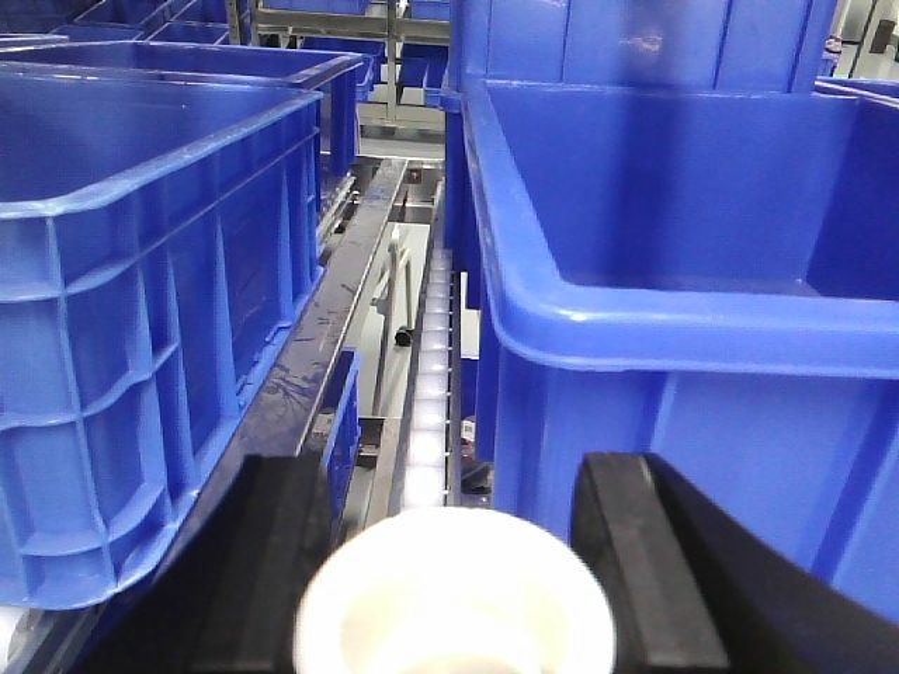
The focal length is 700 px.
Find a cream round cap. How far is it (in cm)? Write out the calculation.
Position in the image: (458, 598)
Edges: (306, 590), (603, 590)
Apparent size = 603 - 306 = 297 px
Physical size ~ 3.5 cm
Depth = focal length * physical size / apparent size = 700 * 3.5 / 297 = 8.2 cm
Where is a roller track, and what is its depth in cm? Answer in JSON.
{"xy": [434, 365], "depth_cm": 49.4}
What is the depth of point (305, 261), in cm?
54.5
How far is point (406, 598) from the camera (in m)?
0.086
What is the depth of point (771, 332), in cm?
16.6
